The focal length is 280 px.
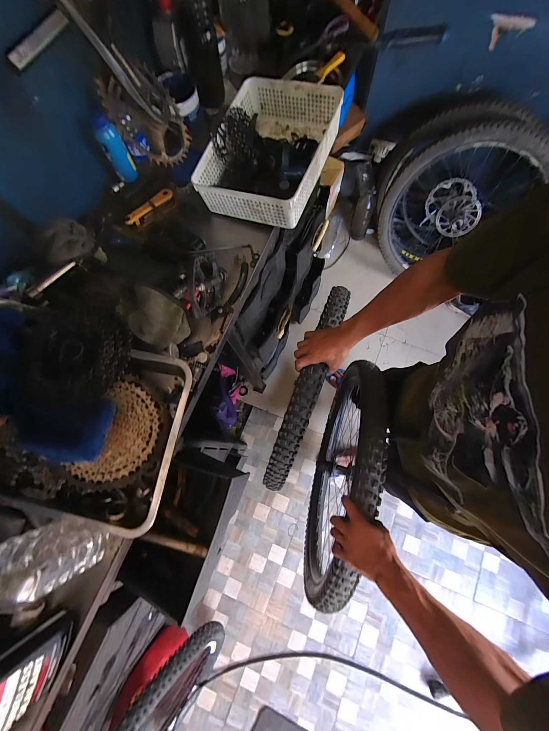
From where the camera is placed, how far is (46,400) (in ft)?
1.51

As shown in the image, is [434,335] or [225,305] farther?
[434,335]

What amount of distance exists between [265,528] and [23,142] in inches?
56.06

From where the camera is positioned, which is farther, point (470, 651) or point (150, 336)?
point (150, 336)

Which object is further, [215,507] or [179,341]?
[215,507]

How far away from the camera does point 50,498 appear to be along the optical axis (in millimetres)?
470

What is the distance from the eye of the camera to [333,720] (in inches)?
42.68

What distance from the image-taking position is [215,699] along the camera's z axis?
1.13m

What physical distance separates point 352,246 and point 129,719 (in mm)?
1943

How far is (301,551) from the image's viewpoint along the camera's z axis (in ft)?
4.08

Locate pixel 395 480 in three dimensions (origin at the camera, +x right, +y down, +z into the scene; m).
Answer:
(0.289, 0.272, 0.651)

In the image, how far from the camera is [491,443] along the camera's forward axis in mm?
277

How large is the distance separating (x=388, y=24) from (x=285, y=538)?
193.6cm

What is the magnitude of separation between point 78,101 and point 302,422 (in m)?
0.79

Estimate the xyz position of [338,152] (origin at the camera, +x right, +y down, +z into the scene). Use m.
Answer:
(0.300, -0.990, 1.299)

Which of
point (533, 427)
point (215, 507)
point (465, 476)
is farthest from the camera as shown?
point (215, 507)

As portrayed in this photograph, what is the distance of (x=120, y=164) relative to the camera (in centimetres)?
66.3

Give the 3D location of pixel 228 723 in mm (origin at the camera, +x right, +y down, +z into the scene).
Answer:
(-176, 1406, 1101)

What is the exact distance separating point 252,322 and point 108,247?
37.3 centimetres

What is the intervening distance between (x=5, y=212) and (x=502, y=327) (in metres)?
0.79

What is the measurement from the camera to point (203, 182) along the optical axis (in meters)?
0.65

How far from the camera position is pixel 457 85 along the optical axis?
1052 mm

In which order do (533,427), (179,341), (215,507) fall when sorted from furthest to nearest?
1. (215,507)
2. (179,341)
3. (533,427)
